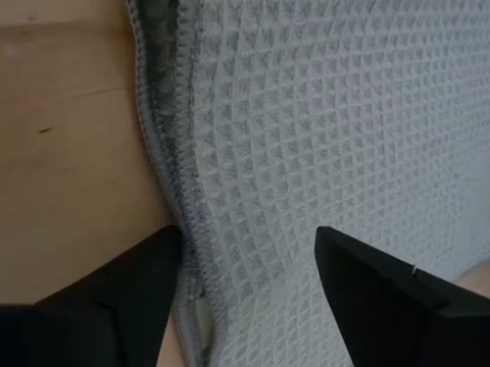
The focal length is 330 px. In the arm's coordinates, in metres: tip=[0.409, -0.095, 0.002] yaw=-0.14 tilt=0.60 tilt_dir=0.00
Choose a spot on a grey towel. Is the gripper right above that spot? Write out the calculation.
Grey towel: pixel (341, 113)
Where the gripper would land: (242, 239)
Error right in the picture ≈ 0.045 m
Error up in the picture ≈ 0.041 m
Picture right, in the arm's axes = (cos(yaw), sin(yaw)) = (cos(-0.14), sin(-0.14)) = (0.990, -0.140)
Picture up, in the arm's axes = (-sin(yaw), cos(yaw)) = (0.140, 0.990)
Move = error right · picture right + error up · picture up = 0.045 · (0.990, -0.140) + 0.041 · (0.140, 0.990) = (0.050, 0.034) m
New position = tip + move = (0.409, -0.095) + (0.050, 0.034) = (0.459, -0.061) m
Distance to move = √(0.050² + 0.034²) = 0.060 m
Lined up (within 0.02 m)? 0.060 ≥ 0.02, so no
